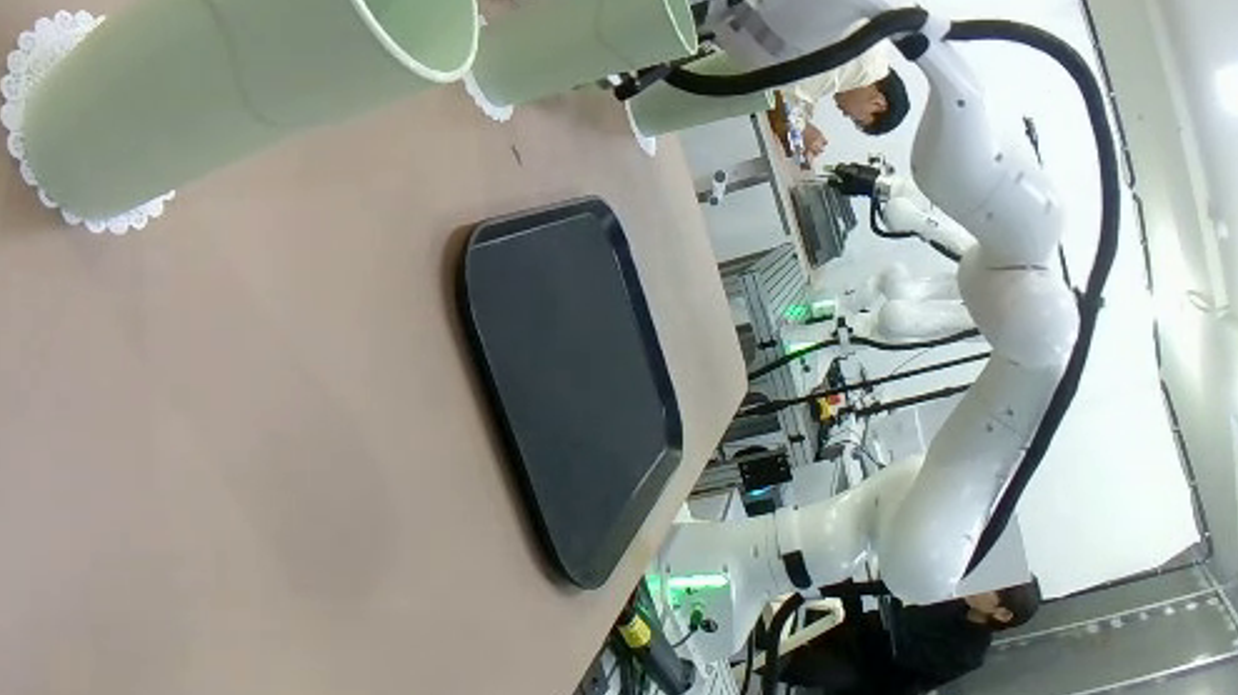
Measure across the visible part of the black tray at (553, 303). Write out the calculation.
Actual size ≈ 26.5 cm
Edges: (522, 213), (628, 541)
Size in pixels = √((628 - 522)² + (541 - 213)²) = 345 px
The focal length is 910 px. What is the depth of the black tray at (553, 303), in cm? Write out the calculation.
Depth = focal length · actual size / size in pixels = 910 · 26.5 / 345 = 69.9 cm
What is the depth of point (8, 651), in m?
0.220
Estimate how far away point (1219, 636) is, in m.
4.065
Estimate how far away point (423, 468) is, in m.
0.476
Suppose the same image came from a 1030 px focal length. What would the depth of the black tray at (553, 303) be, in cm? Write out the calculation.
Depth = focal length · actual size / size in pixels = 1030 · 26.5 / 345 = 79.1 cm
